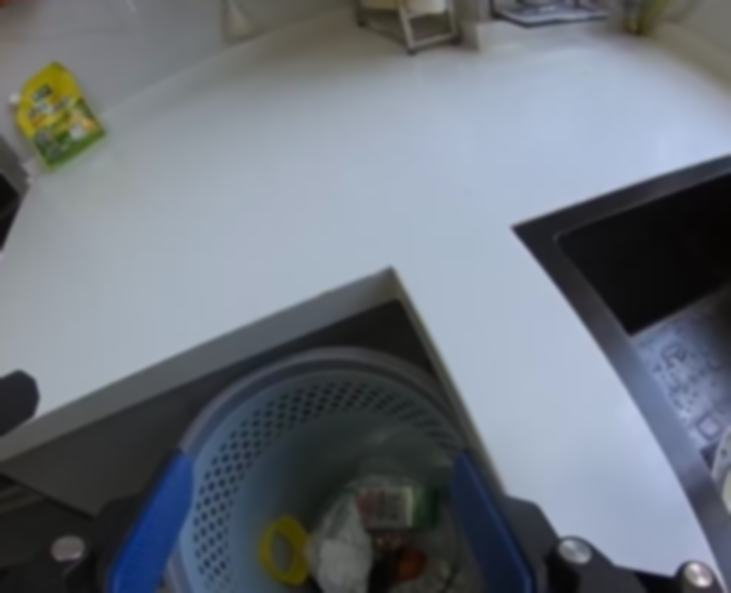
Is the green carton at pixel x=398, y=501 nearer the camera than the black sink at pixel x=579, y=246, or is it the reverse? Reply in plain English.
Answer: The black sink sits closer.
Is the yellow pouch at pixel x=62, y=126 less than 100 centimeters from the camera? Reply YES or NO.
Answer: YES
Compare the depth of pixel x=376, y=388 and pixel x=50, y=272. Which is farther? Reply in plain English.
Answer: The farther one is pixel x=50, y=272.
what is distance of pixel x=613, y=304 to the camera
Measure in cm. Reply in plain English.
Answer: It's roughly 41.1 centimeters from the lens.
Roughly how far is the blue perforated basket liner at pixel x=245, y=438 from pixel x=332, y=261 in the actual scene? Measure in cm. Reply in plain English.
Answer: Just about 18.3 centimeters.
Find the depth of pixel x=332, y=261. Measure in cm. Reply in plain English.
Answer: The camera is 34.4 centimeters from pixel x=332, y=261.
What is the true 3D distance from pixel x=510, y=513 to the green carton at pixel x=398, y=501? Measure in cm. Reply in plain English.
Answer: Estimated: 45.7 centimeters.
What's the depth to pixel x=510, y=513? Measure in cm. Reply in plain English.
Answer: Roughly 8.6 centimeters from the viewpoint.
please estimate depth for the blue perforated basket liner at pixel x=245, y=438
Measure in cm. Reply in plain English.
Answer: Maybe 39.2 centimeters.
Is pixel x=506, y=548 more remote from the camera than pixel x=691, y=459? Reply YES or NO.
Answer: NO
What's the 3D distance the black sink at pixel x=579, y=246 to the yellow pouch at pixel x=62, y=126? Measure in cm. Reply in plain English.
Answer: Close to 79.2 centimeters.
